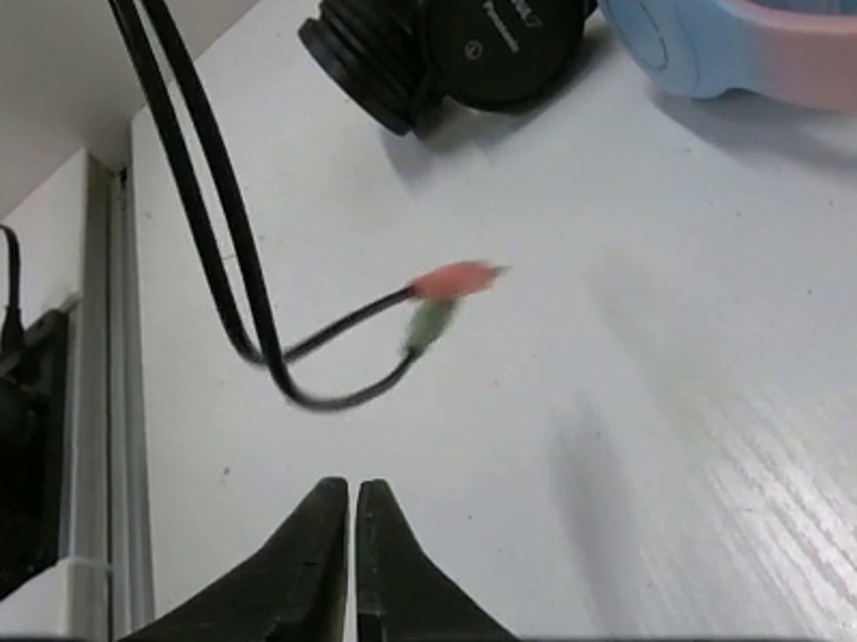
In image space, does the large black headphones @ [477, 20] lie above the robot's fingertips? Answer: yes
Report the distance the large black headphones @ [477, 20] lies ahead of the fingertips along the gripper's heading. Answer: 24.0 centimeters
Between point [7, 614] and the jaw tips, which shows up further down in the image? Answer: point [7, 614]
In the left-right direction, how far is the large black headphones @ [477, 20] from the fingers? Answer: right: 4.1 centimeters
